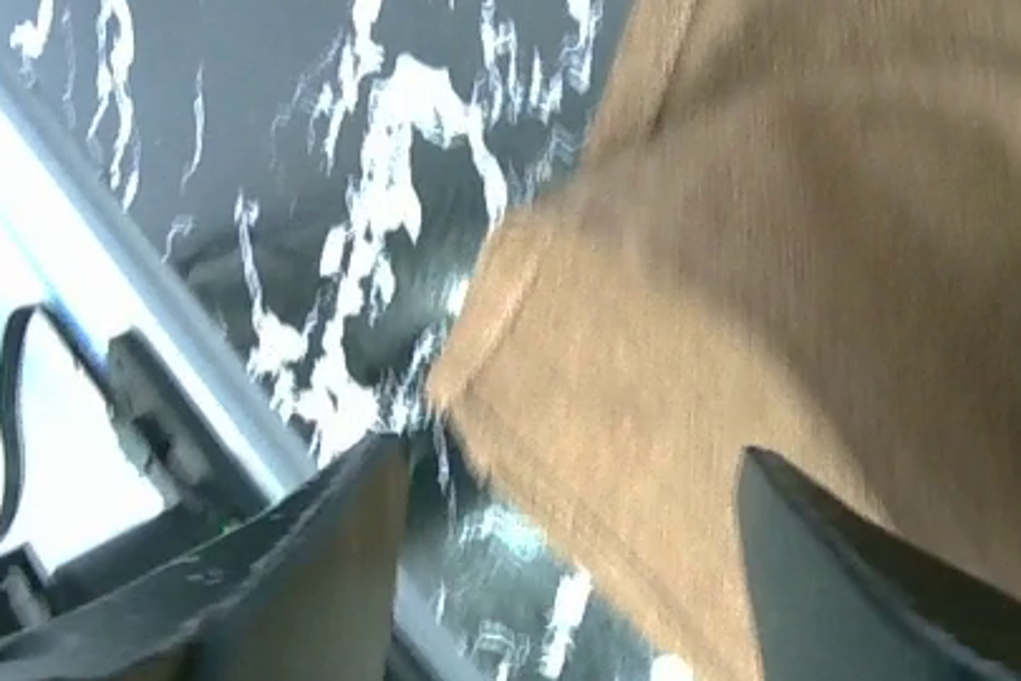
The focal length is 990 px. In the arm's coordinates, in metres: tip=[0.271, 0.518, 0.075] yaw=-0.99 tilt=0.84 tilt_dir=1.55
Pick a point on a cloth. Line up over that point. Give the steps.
Cloth: at (961, 208)
Where the gripper would land: (757, 345)
Gap right in the picture ~ 0.033 m
Gap up in the picture ~ 0.034 m
Picture right, in the arm's axes = (cos(yaw), sin(yaw)) = (cos(-0.99), sin(-0.99)) = (0.549, -0.836)
Picture up, in the arm's axes = (-sin(yaw), cos(yaw)) = (0.836, 0.549)
Move = gap right * picture right + gap up * picture up = 0.033 * (0.549, -0.836) + 0.034 * (0.836, 0.549) = (0.047, -0.009) m
New position = tip + move = (0.271, 0.518) + (0.047, -0.009) = (0.318, 0.509) m
Distance to move = sqrt(0.047**2 + (-0.009)**2) = 0.048 m
Already lined up (within 0.02 m)? 0.048 >= 0.02, so no
